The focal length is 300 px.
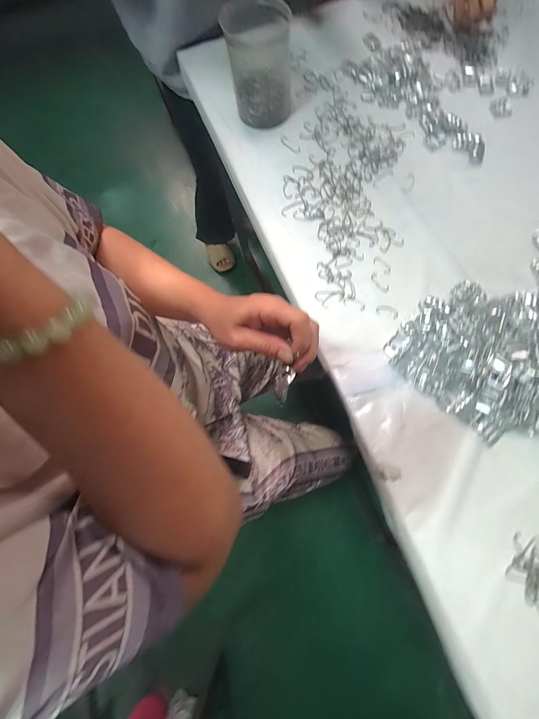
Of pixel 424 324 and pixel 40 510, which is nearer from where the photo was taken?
pixel 40 510

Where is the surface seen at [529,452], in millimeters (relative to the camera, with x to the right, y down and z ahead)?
(338, 118, 371)

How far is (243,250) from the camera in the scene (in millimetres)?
1246

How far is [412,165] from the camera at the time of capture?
47.4 centimetres

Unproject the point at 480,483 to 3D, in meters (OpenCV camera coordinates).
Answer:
(0.273, 0.157, 0.375)

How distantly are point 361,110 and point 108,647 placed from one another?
73.6cm

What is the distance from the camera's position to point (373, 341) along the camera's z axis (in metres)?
0.42

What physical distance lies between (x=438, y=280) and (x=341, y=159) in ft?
0.89

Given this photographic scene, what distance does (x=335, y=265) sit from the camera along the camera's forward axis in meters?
0.45

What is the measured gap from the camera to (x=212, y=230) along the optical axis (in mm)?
1272

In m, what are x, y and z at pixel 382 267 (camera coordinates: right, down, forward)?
(0.180, -0.146, 0.446)

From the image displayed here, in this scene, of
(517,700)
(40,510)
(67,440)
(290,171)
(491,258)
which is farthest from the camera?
(290,171)

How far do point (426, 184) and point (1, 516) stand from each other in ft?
2.04

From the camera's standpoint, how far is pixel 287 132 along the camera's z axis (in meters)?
0.51

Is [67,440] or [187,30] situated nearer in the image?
[67,440]

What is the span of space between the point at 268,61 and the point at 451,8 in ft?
1.36

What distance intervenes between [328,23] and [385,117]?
0.27m

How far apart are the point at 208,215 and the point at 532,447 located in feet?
4.22

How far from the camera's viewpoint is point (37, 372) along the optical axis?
119 mm

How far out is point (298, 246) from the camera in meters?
0.46

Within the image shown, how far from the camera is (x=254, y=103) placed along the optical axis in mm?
477

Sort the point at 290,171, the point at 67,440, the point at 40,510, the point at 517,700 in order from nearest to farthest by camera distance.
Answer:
the point at 67,440
the point at 40,510
the point at 517,700
the point at 290,171
